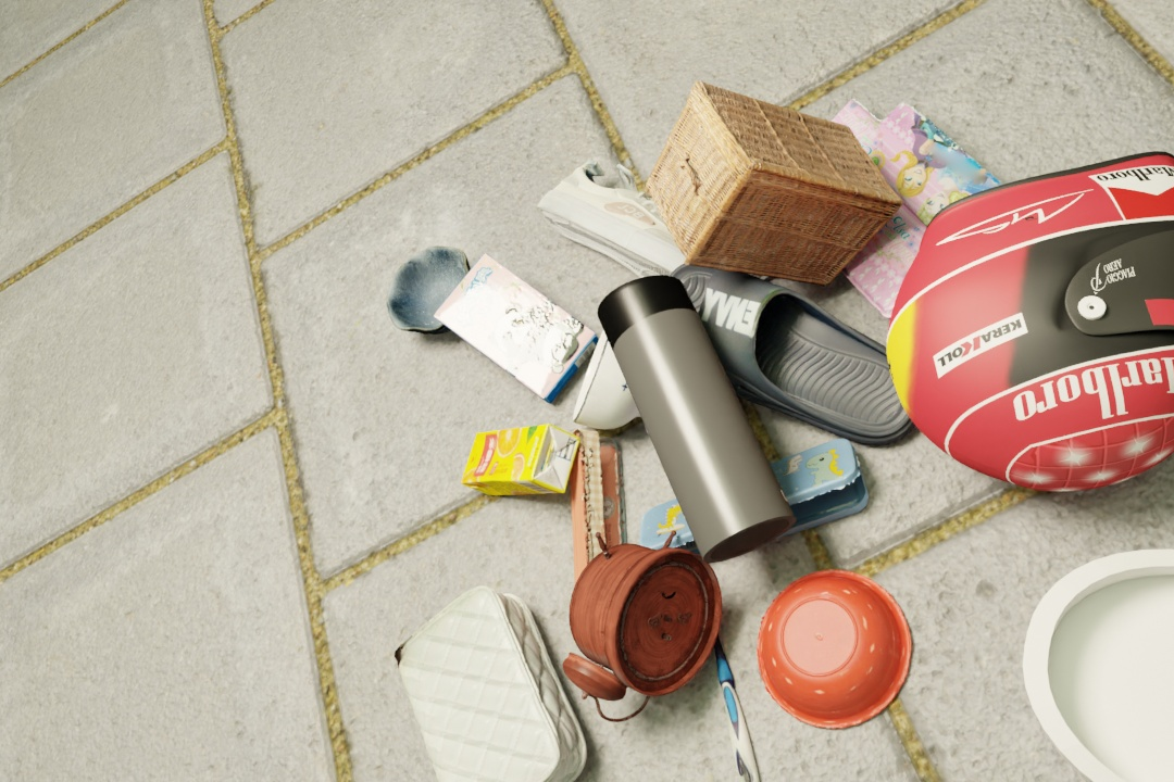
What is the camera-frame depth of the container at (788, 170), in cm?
88.1
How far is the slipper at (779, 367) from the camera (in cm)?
88.9
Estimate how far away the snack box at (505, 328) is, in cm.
104.0
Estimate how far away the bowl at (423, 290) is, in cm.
111.6
